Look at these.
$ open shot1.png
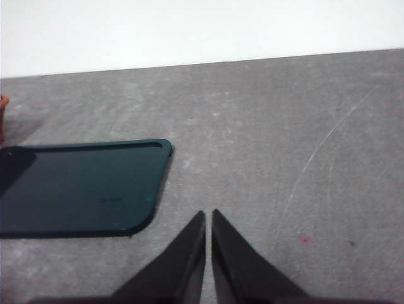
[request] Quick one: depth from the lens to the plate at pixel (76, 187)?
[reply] 0.33m
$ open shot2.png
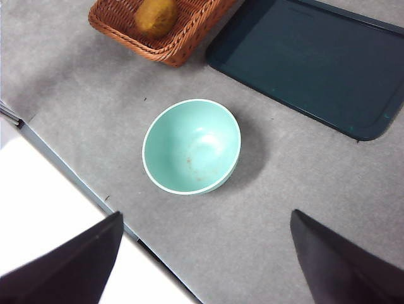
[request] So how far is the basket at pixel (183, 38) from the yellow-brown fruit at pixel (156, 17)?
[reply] 0.08m
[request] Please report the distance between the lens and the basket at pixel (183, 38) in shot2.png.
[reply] 0.39m
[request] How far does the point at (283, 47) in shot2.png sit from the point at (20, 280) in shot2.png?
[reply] 0.41m
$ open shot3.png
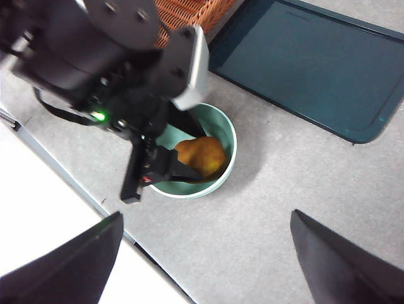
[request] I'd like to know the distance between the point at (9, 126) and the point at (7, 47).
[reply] 0.38m
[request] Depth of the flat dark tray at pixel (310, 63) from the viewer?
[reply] 0.39m
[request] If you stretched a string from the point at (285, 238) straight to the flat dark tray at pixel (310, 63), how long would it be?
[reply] 0.23m
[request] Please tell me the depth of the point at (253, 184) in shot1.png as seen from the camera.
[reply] 0.31m
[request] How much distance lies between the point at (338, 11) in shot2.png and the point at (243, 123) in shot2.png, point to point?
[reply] 0.21m
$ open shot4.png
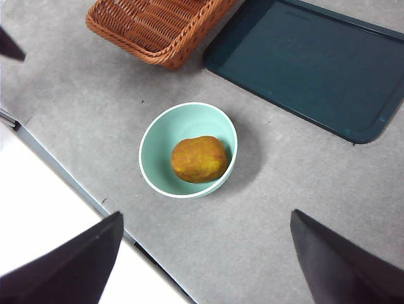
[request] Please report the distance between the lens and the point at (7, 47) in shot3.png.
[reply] 0.18m
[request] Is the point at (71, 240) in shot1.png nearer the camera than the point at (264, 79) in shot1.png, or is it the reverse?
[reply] The point at (71, 240) in shot1.png
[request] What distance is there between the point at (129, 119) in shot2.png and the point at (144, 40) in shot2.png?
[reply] 0.14m
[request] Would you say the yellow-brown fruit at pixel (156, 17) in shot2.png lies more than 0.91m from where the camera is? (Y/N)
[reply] N
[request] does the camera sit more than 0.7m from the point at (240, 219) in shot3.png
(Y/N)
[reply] N
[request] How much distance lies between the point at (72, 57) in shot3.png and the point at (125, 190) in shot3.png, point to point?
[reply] 0.12m
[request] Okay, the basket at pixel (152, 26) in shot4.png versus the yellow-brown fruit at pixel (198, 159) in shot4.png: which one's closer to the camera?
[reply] The yellow-brown fruit
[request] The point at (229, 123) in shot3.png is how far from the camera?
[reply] 0.33m
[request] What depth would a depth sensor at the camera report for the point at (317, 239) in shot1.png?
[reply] 0.25m
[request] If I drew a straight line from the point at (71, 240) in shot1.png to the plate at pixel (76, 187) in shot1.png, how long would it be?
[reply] 0.08m
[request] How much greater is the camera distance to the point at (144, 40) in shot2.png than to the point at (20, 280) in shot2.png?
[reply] 0.40m
